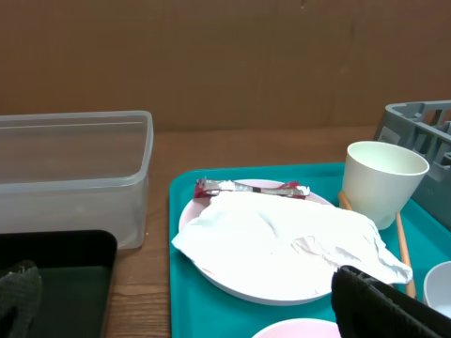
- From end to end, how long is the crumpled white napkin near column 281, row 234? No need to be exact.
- approximately 21 cm
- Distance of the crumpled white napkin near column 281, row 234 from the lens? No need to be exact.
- approximately 30 cm
